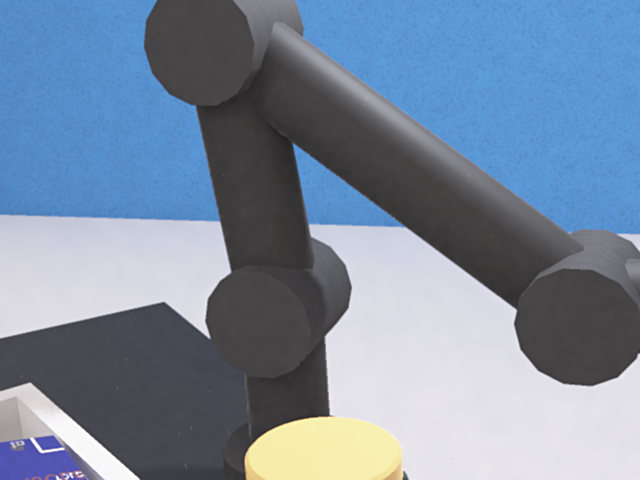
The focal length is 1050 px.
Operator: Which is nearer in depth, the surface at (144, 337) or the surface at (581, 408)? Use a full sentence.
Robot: Measured from the camera, the closer of the surface at (144, 337) and the surface at (581, 408) is the surface at (144, 337).
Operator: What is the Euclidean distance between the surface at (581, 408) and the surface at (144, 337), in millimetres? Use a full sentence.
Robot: The surface at (144, 337) lies at a distance from the surface at (581, 408) of about 1528 mm.
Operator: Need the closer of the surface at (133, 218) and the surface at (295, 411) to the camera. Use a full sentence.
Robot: Of the surface at (133, 218) and the surface at (295, 411), the one in front from the camera's view is the surface at (295, 411).
